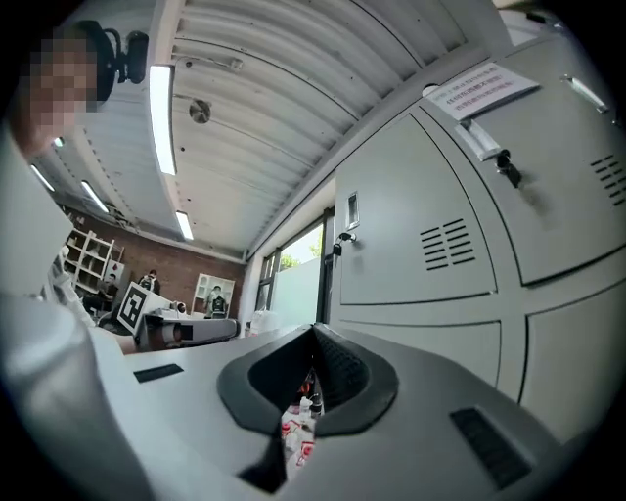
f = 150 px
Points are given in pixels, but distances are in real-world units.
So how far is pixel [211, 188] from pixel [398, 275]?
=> ~266.9 centimeters
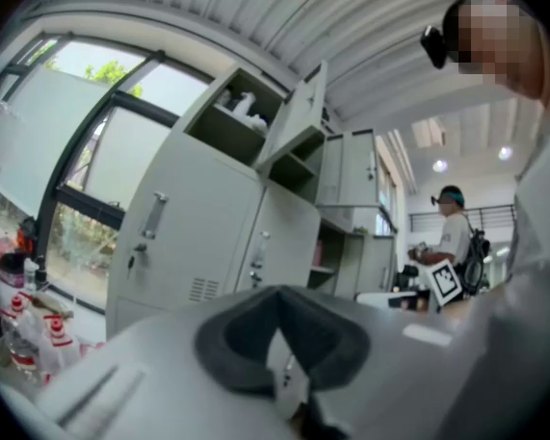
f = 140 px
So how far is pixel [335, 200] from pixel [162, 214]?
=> ~58.3 centimeters
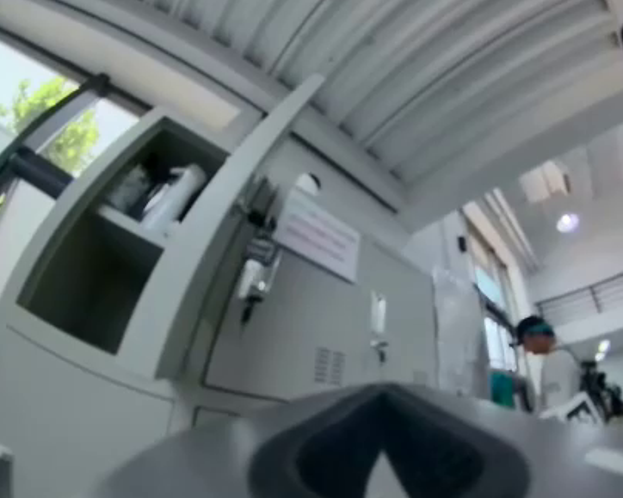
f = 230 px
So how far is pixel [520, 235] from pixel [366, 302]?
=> ~577.1 centimeters
